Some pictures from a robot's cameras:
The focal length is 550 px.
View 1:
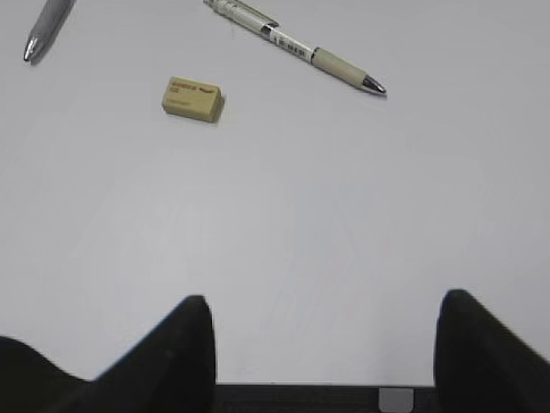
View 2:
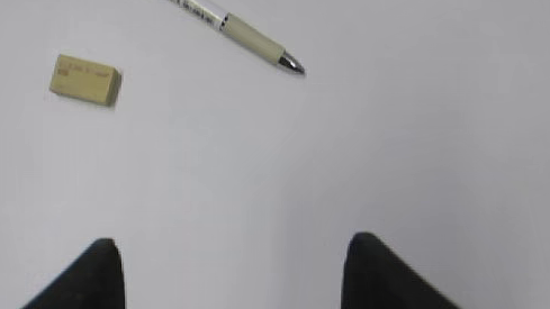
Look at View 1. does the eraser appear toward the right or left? Left.
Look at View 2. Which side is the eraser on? Left.
